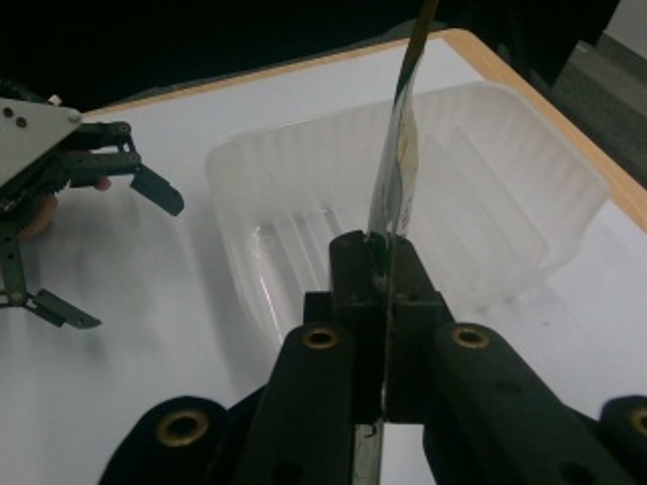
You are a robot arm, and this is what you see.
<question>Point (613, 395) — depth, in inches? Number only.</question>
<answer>11.2</answer>
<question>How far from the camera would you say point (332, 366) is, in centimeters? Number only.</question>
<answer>6.5</answer>
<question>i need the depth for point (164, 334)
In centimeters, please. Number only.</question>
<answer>31.2</answer>
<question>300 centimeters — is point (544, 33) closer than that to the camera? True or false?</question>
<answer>True</answer>
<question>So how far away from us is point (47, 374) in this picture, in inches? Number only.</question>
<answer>11.6</answer>
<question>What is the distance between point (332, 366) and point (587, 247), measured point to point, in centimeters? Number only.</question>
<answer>35.7</answer>
